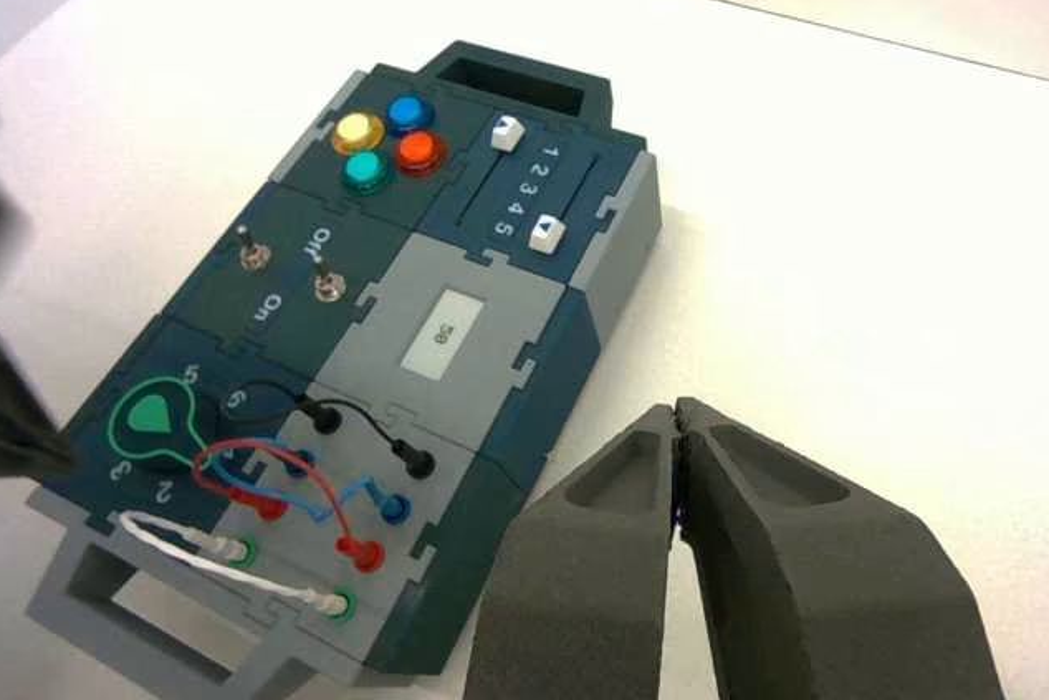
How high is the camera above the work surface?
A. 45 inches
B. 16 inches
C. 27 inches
B
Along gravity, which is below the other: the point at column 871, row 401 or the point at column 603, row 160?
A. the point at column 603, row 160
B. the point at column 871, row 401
B
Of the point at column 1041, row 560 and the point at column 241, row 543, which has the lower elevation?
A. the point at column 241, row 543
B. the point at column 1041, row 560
B
